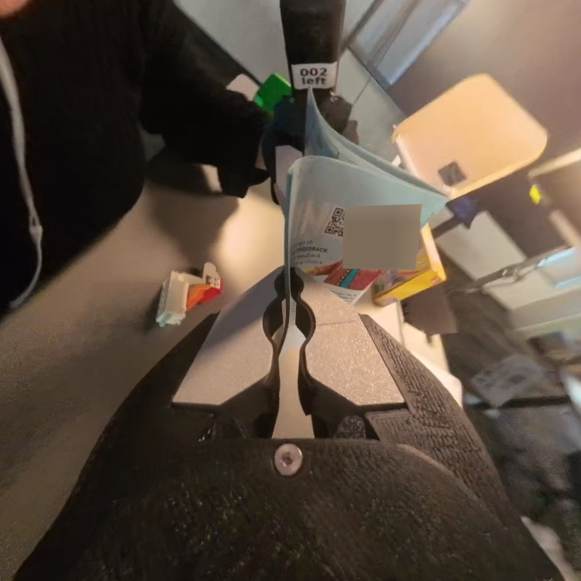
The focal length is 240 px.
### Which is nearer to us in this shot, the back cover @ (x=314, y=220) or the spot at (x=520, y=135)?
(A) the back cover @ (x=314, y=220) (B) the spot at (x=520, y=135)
(A) the back cover @ (x=314, y=220)

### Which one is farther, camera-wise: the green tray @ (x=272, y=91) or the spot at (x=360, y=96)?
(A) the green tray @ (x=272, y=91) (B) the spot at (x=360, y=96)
(B) the spot at (x=360, y=96)

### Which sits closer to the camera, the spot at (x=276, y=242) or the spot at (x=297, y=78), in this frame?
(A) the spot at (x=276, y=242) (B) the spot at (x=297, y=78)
(B) the spot at (x=297, y=78)

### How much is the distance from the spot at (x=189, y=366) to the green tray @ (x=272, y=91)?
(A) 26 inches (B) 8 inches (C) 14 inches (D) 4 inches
(A) 26 inches

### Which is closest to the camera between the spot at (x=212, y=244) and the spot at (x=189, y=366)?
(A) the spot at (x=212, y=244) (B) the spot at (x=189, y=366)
(B) the spot at (x=189, y=366)

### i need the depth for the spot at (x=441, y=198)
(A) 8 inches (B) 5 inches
(B) 5 inches

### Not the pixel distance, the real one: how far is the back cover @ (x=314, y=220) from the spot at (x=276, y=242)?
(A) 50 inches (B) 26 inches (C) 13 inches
(C) 13 inches

